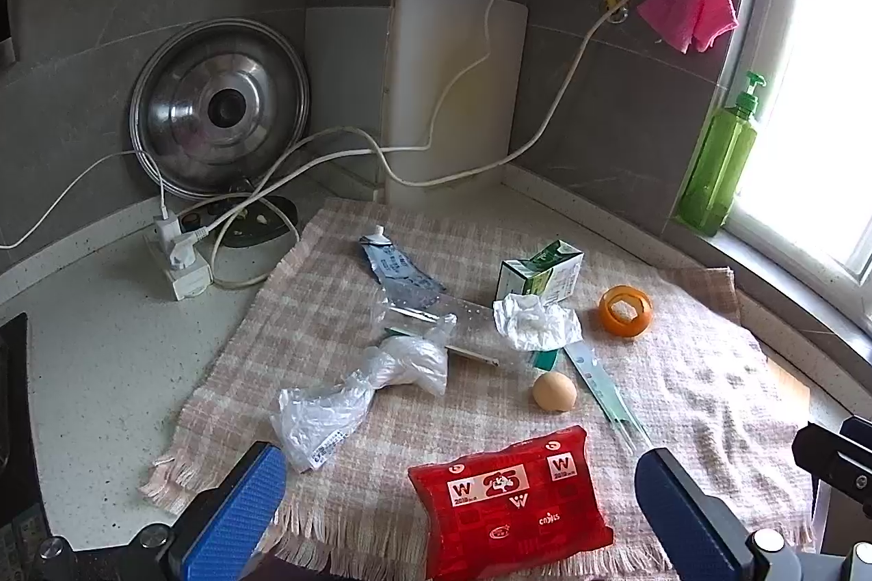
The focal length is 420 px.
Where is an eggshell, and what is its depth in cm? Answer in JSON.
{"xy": [553, 391], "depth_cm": 37.8}
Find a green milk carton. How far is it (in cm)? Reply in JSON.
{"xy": [540, 270], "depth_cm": 45.7}
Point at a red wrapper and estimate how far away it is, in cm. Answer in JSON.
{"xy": [509, 502], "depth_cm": 25.5}
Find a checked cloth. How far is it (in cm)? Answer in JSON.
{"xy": [694, 389], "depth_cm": 41.2}
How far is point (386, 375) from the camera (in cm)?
34.9
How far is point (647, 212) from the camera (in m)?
0.621
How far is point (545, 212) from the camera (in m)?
0.717
